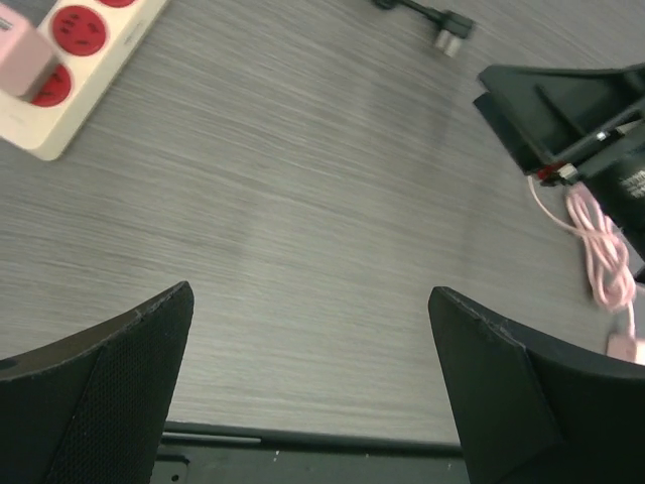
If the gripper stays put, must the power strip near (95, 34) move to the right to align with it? Yes.
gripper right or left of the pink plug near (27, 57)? Right.
